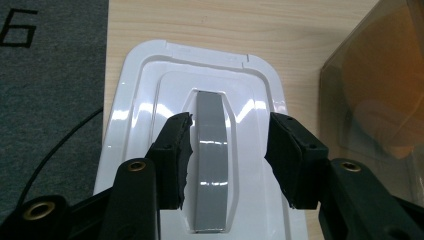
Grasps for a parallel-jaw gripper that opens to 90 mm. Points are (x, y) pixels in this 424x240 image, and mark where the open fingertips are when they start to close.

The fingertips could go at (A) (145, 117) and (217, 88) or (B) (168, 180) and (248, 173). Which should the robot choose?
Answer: B

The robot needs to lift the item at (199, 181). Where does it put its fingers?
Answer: [[181, 152], [236, 154]]

